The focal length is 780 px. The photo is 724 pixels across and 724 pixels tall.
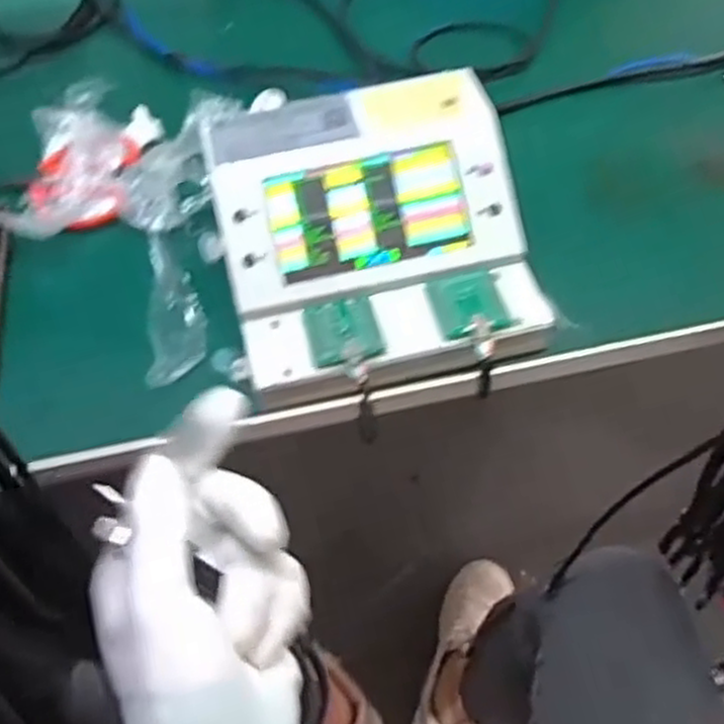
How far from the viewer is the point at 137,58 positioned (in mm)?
611

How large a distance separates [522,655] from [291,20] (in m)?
0.58

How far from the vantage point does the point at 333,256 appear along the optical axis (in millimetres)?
446

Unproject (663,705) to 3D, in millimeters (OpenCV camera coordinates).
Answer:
(207, 235, 570)

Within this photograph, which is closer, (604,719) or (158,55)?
(604,719)

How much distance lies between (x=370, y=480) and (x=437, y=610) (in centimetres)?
20.1

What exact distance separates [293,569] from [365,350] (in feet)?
0.46

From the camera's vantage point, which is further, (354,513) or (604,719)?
(354,513)

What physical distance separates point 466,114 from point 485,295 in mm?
109

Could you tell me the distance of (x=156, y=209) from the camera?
1.649 feet

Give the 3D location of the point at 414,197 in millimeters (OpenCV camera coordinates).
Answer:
(30, -96, 452)

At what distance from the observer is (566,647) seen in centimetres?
60.5

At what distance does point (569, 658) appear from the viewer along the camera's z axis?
593 mm

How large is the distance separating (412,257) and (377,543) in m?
0.77

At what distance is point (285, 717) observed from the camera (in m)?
0.30

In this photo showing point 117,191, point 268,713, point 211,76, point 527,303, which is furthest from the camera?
point 211,76

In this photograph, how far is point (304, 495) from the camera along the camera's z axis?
1138mm

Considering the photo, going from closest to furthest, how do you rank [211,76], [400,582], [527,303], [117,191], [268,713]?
[268,713], [527,303], [117,191], [211,76], [400,582]

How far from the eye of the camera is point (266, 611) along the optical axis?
1.004 ft

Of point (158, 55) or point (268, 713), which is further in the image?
point (158, 55)

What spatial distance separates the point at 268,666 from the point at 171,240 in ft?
0.94

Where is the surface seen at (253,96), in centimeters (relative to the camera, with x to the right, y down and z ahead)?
(-8.3, -20.1, 57.3)

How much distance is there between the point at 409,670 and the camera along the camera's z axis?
1121 mm
